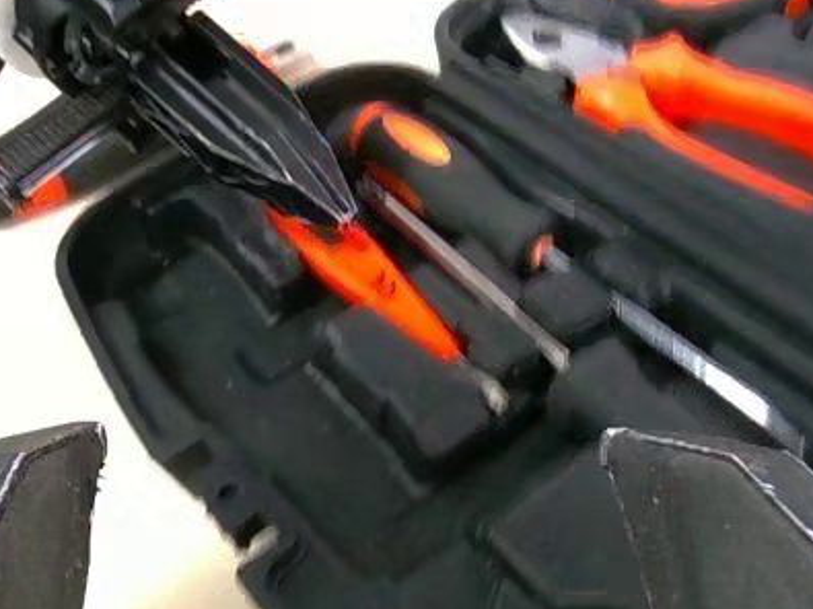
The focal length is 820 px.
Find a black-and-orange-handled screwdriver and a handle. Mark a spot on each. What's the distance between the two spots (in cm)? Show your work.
Black-and-orange-handled screwdriver: pixel (344, 256), depth ≈ 23.4 cm
Handle: pixel (414, 161), depth ≈ 24.8 cm
Offset across the image ≈ 3.9 cm
Depth offset = 24.8 − 23.4 = 1.4 cm
Straight-line distance = √(offset across the image² + depth offset²) = √(3.9² + 1.4²) = 4.1 cm
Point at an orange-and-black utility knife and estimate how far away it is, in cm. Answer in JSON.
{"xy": [651, 89], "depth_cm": 24.7}
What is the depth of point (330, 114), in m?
0.278
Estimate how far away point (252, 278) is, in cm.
25.0
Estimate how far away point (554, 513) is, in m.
0.179
